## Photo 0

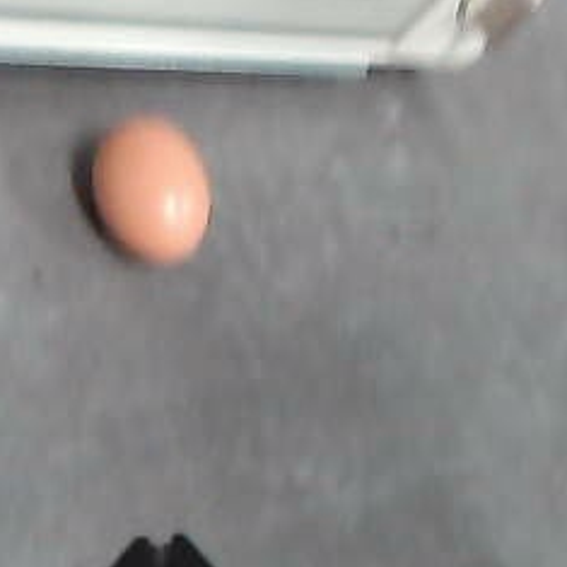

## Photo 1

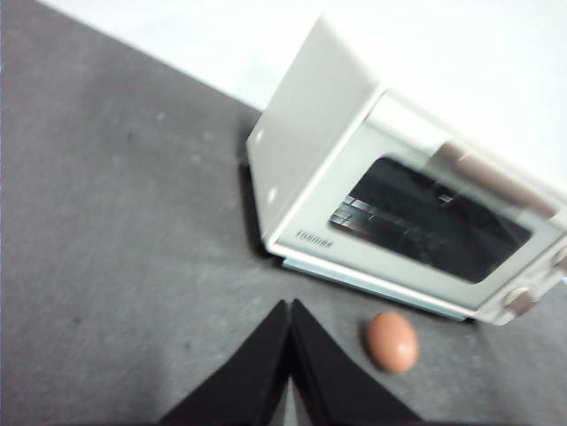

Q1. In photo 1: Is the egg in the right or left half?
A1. right

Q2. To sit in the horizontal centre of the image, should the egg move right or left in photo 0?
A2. right

